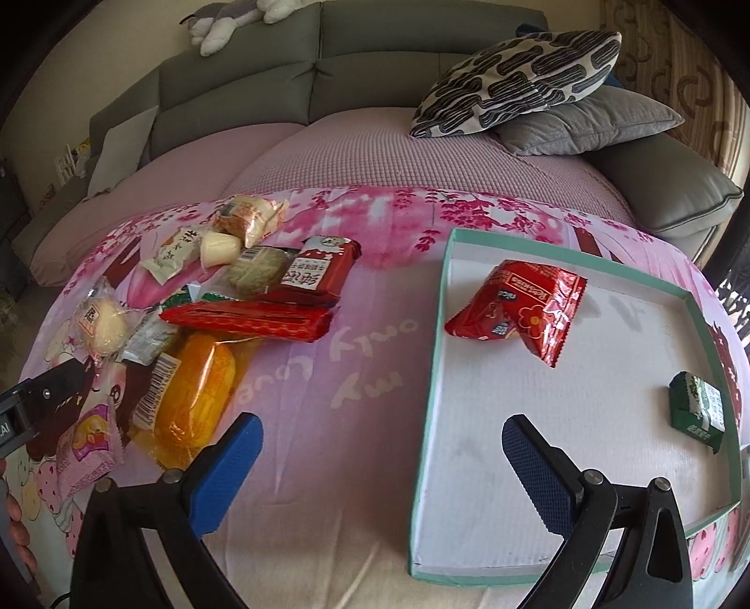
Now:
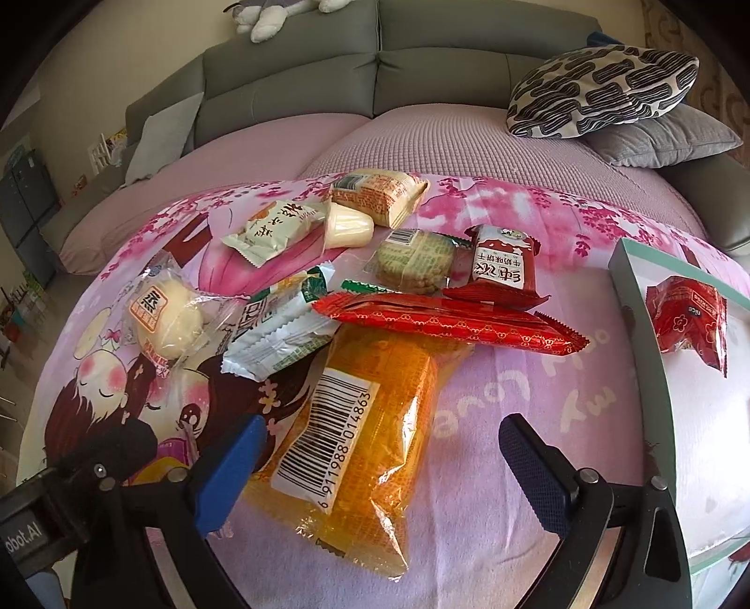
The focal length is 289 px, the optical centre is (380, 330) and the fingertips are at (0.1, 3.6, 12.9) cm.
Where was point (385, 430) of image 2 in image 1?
[181, 390]
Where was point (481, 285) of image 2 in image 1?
[282, 290]
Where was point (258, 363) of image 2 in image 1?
[141, 352]
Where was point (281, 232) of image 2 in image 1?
[179, 255]
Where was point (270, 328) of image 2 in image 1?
[144, 330]
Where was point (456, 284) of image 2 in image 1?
[268, 290]
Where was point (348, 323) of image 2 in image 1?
[182, 325]
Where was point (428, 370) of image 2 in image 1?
[217, 354]
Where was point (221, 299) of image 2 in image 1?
[139, 310]
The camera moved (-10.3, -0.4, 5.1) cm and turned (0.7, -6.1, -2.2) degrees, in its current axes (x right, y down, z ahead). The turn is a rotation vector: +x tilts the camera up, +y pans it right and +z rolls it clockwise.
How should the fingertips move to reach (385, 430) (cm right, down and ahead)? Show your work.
In image 1: (181, 390)
Lens distortion: too large to triangulate
Depth ≈ 9.5 cm
Right of the camera = (x − centre x) × depth ÷ focal length = (385 − 380) × 9.5 ÷ 289 = 0.2 cm
Down from the camera = (y − centre y) × depth ÷ focal length = (430 − 330) × 9.5 ÷ 289 = 3.3 cm
Offset = (right, down, depth) − fingertips = (0.2, 3.3, 9.5) − (0.1, 3.6, 12.9) = (0.1, -0.3, -3.4) cm
Between the fingers? maybe
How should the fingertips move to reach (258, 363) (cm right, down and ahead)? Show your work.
In image 1: (141, 352)
Lens distortion: too large to triangulate
Depth ≈ 12.9 cm
Right of the camera ≈ -5.8 cm
Down from the camera ≈ 1.5 cm
Offset = (right, down, depth) − fingertips = (-5.8, 1.5, 12.9) − (0.1, 3.6, 12.9) = (-5.9, -2.1, 0.0) cm
Between the fingers? no
